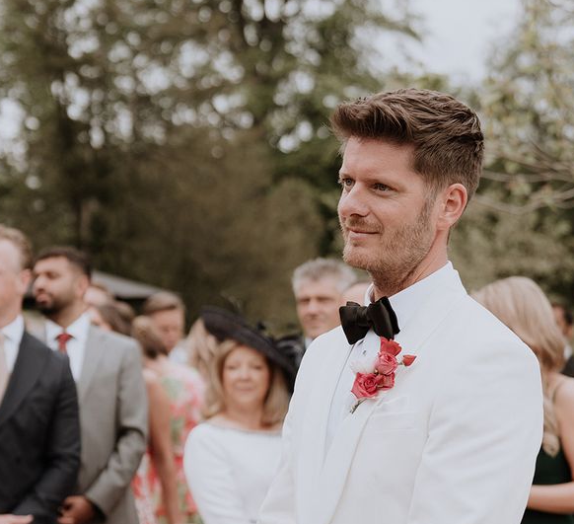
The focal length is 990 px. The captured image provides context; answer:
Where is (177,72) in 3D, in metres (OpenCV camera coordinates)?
(-2.80, -4.82, 25.10)

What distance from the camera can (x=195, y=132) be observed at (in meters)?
22.4

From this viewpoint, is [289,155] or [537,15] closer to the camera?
[537,15]

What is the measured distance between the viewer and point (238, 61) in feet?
85.2

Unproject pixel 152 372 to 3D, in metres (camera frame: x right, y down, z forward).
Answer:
(-0.86, 0.70, 6.35)

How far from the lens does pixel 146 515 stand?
6030 millimetres

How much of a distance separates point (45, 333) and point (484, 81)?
112 inches

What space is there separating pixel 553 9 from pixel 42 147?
19.3 m

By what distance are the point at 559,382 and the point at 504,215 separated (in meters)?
20.3

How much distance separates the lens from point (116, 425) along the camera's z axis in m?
5.22

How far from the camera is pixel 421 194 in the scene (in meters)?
2.08

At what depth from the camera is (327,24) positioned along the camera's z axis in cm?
2632

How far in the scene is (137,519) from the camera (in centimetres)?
524

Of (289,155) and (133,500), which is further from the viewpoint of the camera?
(289,155)

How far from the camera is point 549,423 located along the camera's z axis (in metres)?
3.86

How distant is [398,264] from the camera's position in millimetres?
2122

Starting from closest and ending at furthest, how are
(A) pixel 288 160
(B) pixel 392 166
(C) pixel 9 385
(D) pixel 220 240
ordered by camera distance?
(B) pixel 392 166 → (C) pixel 9 385 → (D) pixel 220 240 → (A) pixel 288 160

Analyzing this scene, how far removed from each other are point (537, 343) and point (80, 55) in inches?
811

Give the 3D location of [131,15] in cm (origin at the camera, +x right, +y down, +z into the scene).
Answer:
(-379, -602, 2402)

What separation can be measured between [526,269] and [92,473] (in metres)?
20.4

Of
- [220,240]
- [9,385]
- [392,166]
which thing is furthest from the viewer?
[220,240]

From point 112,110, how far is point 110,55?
1365mm

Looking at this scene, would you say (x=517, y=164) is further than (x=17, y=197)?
No
